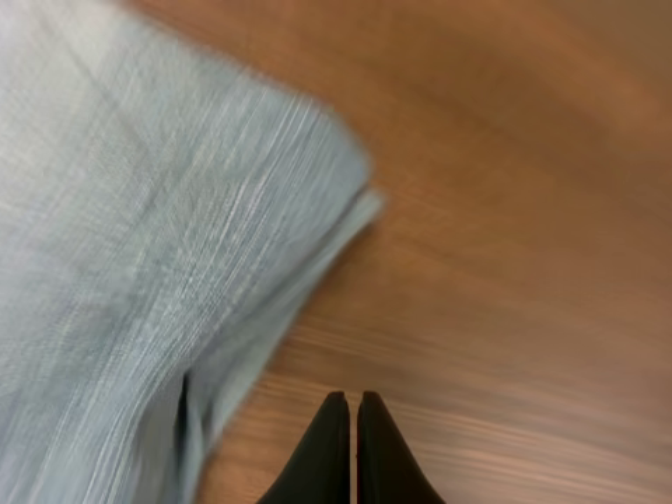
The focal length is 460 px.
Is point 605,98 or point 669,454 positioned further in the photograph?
point 605,98

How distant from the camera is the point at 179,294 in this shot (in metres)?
0.16

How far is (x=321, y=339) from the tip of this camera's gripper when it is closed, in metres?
0.08

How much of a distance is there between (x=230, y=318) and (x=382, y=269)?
0.214ft

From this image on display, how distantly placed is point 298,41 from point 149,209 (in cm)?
9.7

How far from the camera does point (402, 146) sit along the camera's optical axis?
0.20 metres

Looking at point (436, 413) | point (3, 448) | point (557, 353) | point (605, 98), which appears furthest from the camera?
point (605, 98)

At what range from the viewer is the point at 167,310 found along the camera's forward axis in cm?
16.0

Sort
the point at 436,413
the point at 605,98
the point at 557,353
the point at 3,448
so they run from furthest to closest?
the point at 605,98
the point at 557,353
the point at 436,413
the point at 3,448

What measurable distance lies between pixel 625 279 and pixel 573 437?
9.1cm

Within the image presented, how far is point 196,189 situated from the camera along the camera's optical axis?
164 millimetres

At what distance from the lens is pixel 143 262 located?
0.16m

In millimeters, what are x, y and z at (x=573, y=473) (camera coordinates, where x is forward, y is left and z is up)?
(208, -113, -105)

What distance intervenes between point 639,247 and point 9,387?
11.56 inches

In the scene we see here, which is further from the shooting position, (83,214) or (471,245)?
(471,245)

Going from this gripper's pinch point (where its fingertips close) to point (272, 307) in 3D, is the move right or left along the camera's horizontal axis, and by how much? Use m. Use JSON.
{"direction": "left", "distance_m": 0.028}

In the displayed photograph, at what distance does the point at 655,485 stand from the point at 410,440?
14.7cm

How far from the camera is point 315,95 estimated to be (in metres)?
0.19

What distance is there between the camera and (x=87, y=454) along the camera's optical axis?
0.481 ft

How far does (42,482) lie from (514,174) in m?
0.23

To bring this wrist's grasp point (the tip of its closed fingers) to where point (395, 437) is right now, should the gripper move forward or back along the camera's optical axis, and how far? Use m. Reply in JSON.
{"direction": "back", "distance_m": 0.023}

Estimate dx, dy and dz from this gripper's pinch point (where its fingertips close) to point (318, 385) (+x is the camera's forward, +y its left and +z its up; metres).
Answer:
(0.080, 0.010, -0.017)

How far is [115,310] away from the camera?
0.15m

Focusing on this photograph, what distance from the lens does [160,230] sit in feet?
0.52

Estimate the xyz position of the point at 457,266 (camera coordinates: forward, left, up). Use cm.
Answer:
(20.4, -5.5, -0.7)

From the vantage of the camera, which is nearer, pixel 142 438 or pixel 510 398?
pixel 142 438

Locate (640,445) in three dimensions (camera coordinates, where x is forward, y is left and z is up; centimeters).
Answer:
(22.5, -15.7, -10.0)
